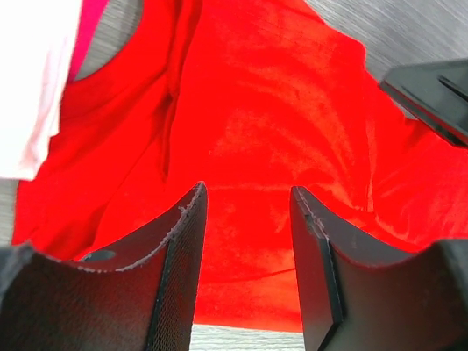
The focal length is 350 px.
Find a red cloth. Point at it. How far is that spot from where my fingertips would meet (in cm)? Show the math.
Where the fingertips would meet: at (250, 193), depth ≈ 14.9 cm
Red cloth: at (233, 91), depth ≈ 24.3 cm
Ahead = object depth − fingertip depth = 24.3 − 14.9 = 9.4 cm
Right of the fingertips ≈ -1.4 cm
Down from the fingertips ≈ -6.0 cm
Straight-line distance = √(ahead² + right² + down²) = √(9.4² + (-1.4)² + (-6.0)²) = 11.2 cm
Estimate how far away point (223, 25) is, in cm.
23.4
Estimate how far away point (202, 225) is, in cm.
13.3
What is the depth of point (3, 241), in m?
0.196
